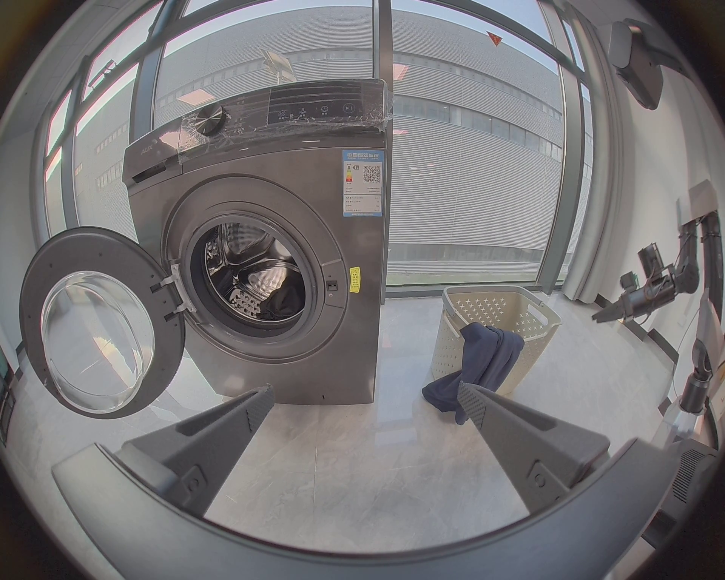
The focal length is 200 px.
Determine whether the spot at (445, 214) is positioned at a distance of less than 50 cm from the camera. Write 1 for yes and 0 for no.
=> 0
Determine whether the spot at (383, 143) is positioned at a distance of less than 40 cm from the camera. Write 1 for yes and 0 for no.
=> 1
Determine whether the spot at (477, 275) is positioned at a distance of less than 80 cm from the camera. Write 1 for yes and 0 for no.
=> 0
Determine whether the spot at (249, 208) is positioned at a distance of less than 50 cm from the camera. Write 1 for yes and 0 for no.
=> 1
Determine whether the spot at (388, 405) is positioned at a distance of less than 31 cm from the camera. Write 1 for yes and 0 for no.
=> 0
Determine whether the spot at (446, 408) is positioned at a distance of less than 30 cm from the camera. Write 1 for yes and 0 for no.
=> 0
